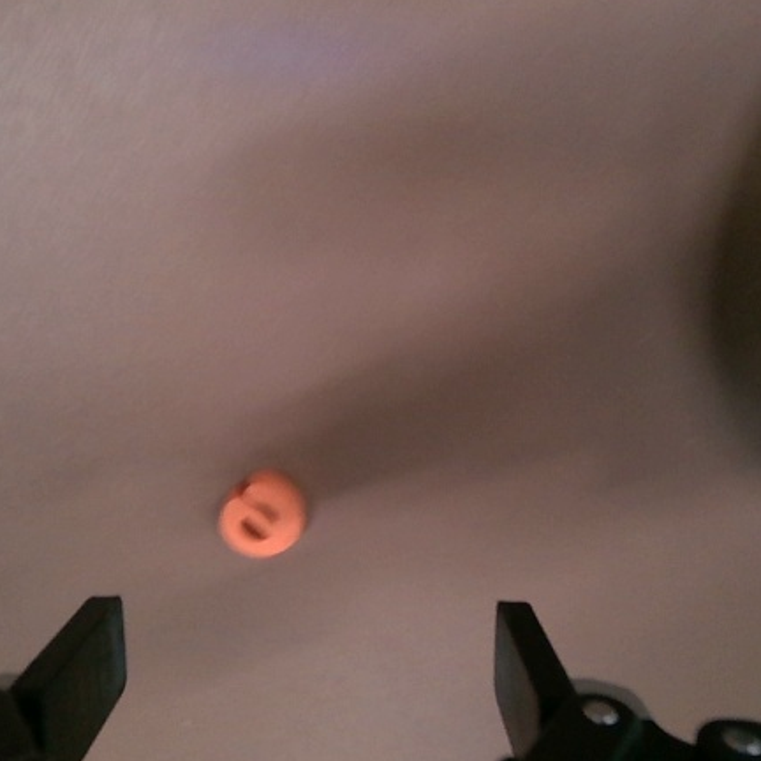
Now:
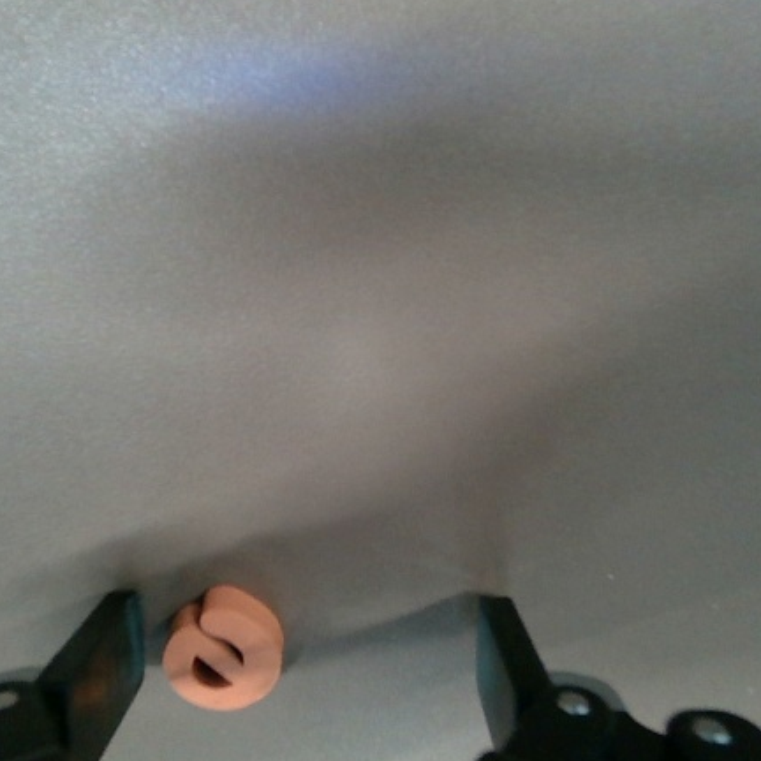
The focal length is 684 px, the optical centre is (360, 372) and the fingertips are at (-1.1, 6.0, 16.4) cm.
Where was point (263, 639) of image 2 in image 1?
[291, 507]
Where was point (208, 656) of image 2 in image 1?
[251, 519]
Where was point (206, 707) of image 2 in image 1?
[251, 554]
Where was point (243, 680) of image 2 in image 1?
[276, 535]
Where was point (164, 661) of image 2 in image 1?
[221, 523]
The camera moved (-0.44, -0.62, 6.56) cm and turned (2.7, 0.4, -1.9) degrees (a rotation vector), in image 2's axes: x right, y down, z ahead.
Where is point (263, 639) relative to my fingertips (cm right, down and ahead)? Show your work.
Same point in image 1: (291, 507)
Lens distortion: small
Corrected for the turn = (291, 507) rotated by (-2.7, -0.4, 1.9) degrees = (280, 538)
Parallax in y = 538 - 639 = -101 px
Pixels from centre = 538 - 372 = 166 px
Depth = (focal length * move down - pixels from centre * move ahead) / parallax = (684 * (-0.62) - 166 * 6.56) / (-101) = (-424.08 - 1088.96) / (-101) = -1513.04 / (-101) = 15.0 cm
Right of the camera = (x - centre x) * depth / focal length = (263 - 360) * 15.0 / 684 = -2.1 cm
Down from the camera = (y - centre y) * depth / focal length = (639 - 372) * 15.0 / 684 = 5.9 cm
Offset = (right, down, depth) - fingertips = (-2.1, 5.9, 15.0) - (-1.1, 6.0, 16.4) = (-1.0, -0.1, -1.4) cm
Is that point where the fingertips would close? yes
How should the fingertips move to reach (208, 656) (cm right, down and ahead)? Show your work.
Same point in image 1: (251, 519)
Lens distortion: small
Corrected for the turn = (251, 519) rotated by (-2.7, -0.4, 1.9) degrees = (239, 549)
Parallax in y = 549 - 656 = -107 px
Pixels from centre = 549 - 372 = 177 px
Depth = (focal length * move down - pixels from centre * move ahead) / parallax = (684 * (-0.62) - 177 * 6.56) / (-107) = (-424.08 - 1161.12) / (-107) = -1585.2 / (-107) = 14.8 cm
Right of the camera = (x - centre x) * depth / focal length = (208 - 360) * 14.8 / 684 = -3.3 cm
Down from the camera = (y - centre y) * depth / focal length = (656 - 372) * 14.8 / 684 = 6.1 cm
Offset = (right, down, depth) - fingertips = (-3.3, 6.1, 14.8) - (-1.1, 6.0, 16.4) = (-2.2, 0.1, -1.6) cm
Is that point where the fingertips would close? maybe
